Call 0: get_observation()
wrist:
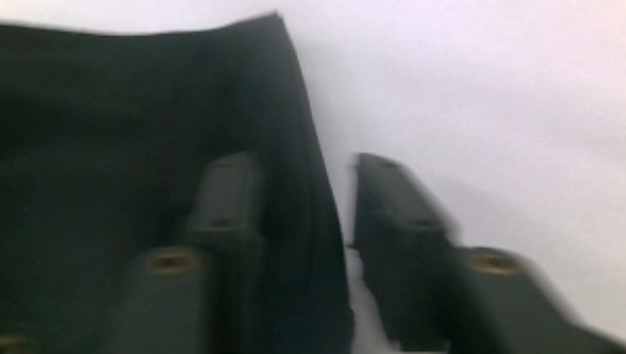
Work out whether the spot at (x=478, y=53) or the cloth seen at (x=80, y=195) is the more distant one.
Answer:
the spot at (x=478, y=53)
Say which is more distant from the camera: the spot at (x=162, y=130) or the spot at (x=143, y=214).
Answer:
the spot at (x=162, y=130)
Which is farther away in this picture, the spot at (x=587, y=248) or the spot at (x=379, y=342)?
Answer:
the spot at (x=587, y=248)
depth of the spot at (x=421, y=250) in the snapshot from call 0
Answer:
about 0.076 m
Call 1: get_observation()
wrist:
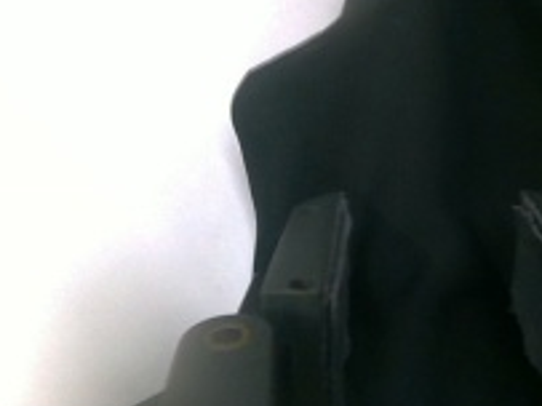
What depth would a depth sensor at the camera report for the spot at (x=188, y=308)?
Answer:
about 0.138 m
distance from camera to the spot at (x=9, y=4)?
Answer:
about 0.185 m
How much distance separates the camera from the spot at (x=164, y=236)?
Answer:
about 0.146 m
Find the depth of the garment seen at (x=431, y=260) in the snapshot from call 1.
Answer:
about 0.127 m
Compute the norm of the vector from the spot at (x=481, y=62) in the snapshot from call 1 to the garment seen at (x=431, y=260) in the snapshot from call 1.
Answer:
about 0.064 m
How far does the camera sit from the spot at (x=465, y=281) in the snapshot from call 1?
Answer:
about 0.124 m
